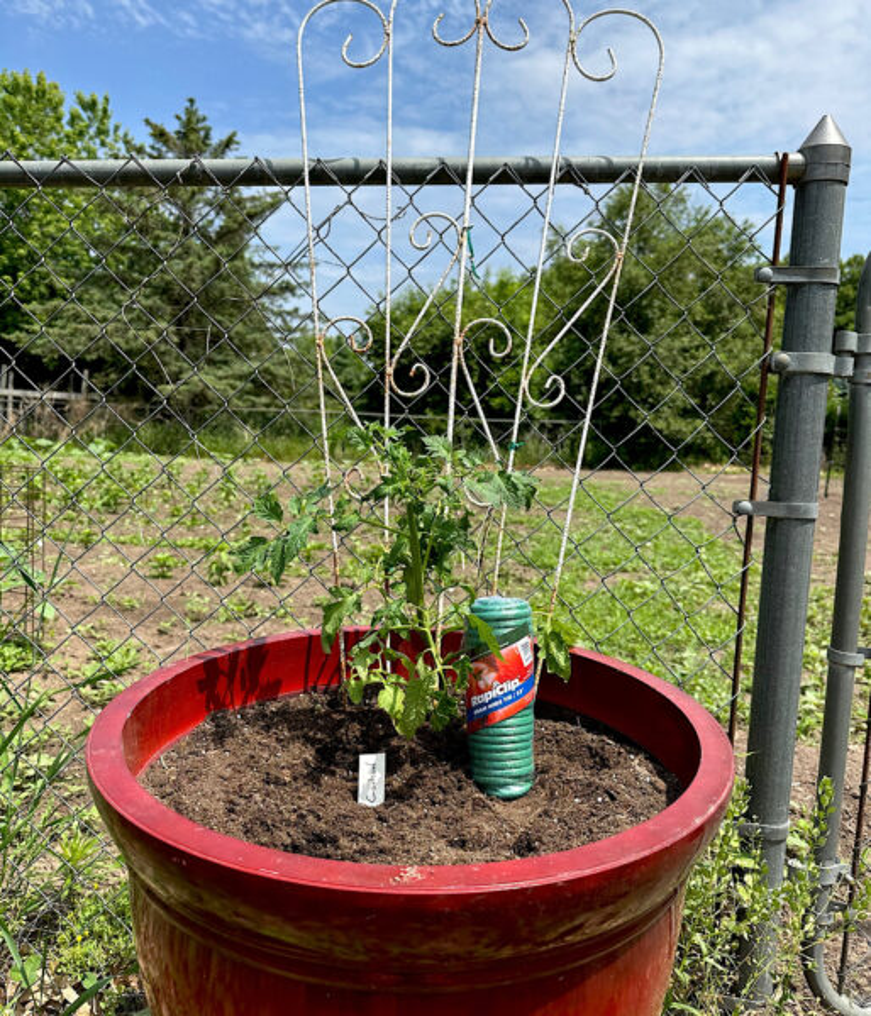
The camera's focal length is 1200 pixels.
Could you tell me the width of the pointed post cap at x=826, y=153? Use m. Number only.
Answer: 0.07
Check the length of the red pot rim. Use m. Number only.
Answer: 0.50
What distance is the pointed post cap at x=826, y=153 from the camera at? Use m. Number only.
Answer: 1.33
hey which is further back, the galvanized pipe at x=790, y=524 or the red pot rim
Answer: galvanized pipe
